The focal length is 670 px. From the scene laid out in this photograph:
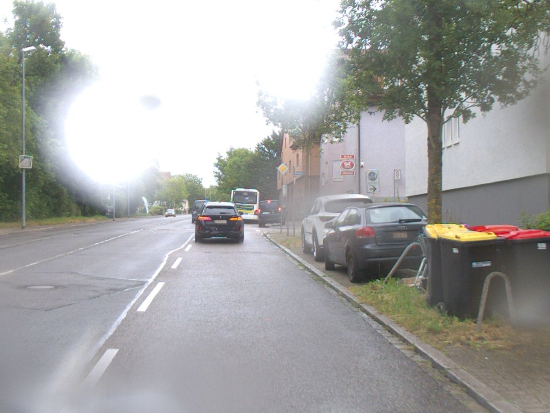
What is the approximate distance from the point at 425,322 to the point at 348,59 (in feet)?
12.9

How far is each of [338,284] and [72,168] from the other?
4906cm

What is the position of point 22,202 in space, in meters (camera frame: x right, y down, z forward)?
(-18.06, -0.28, 47.31)

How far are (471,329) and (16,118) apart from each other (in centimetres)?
3706

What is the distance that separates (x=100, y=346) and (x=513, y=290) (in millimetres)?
5218

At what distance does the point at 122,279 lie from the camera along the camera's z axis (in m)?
12.2

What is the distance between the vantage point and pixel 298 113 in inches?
1054

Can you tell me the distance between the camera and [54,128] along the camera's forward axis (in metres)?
53.1

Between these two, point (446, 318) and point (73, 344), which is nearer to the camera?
point (73, 344)

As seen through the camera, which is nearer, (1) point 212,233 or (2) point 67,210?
(1) point 212,233

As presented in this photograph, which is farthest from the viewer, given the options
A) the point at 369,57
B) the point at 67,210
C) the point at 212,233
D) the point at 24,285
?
the point at 67,210

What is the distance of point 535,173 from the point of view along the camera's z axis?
17696mm

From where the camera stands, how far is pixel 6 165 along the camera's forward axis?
42719mm

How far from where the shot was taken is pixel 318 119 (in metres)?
24.1

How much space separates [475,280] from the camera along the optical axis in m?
8.37

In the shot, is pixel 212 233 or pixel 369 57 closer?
pixel 369 57

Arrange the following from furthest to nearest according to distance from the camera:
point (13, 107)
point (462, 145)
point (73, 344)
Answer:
1. point (13, 107)
2. point (462, 145)
3. point (73, 344)

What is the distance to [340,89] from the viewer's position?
965 inches

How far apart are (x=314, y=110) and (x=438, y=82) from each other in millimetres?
14141

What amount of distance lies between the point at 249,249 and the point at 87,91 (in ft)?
131

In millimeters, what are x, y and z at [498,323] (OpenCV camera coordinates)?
(2626, 1308, 8125)

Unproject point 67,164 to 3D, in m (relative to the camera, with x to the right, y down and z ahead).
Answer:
(-18.00, -3.52, 57.67)

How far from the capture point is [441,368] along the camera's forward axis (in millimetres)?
6550
